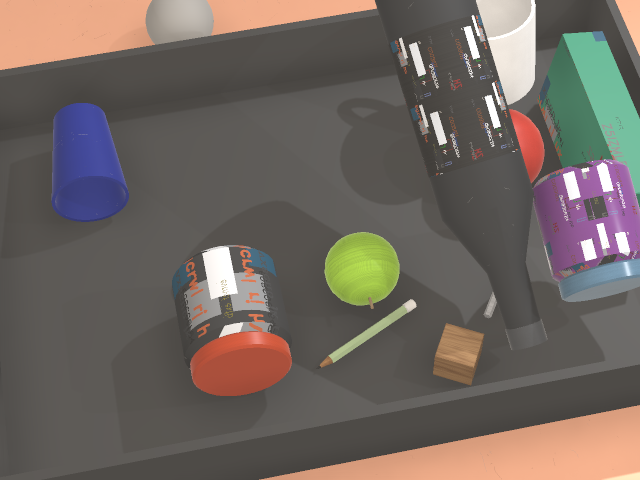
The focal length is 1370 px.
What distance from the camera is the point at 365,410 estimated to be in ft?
3.373

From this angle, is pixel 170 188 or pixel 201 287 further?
pixel 170 188

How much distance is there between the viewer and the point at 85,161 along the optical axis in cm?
117.0

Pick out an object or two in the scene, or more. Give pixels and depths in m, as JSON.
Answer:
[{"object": "ball", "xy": [178, 20], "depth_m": 1.272}, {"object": "cup", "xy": [84, 159], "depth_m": 1.172}]

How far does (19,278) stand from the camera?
1.182m

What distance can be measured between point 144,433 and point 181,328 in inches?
3.59

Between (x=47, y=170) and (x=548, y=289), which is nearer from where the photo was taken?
(x=548, y=289)

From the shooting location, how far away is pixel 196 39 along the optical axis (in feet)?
4.050

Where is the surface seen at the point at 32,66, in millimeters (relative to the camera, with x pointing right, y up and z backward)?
(-256, 154, -1220)

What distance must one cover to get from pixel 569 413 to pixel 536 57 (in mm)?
380

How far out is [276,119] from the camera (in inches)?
50.16

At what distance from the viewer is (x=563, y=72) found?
120.9 centimetres

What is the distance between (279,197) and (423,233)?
0.437 ft

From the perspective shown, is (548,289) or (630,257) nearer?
(630,257)

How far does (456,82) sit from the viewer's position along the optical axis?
41.29 inches

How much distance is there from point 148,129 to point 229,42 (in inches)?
4.46

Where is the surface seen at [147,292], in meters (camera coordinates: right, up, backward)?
(-0.148, -0.045, -1.172)

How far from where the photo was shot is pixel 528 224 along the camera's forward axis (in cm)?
107.8
